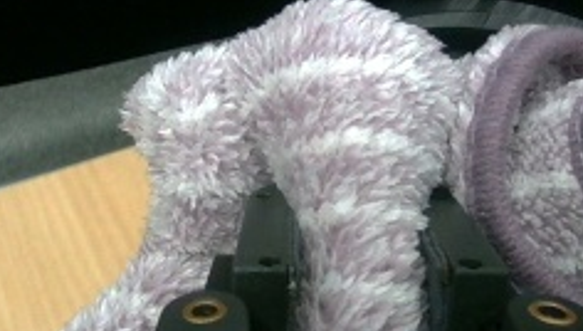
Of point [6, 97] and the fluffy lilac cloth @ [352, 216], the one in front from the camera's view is the fluffy lilac cloth @ [352, 216].
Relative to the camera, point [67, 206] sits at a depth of 36.2cm.
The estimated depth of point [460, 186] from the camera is 10.5cm.
